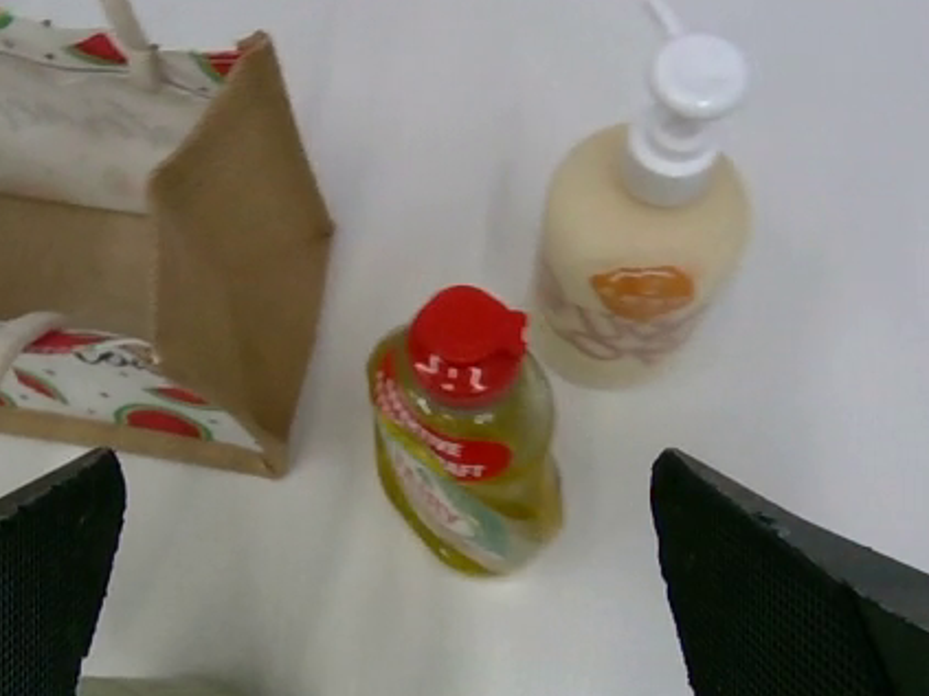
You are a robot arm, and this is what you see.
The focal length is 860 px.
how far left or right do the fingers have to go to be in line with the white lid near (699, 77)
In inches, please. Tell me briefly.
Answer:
3.7 inches right or so.
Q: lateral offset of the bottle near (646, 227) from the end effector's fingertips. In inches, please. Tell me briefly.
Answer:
Roughly 3.6 inches right for the bottle near (646, 227).
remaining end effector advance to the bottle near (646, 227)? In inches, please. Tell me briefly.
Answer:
5.8 inches ahead.
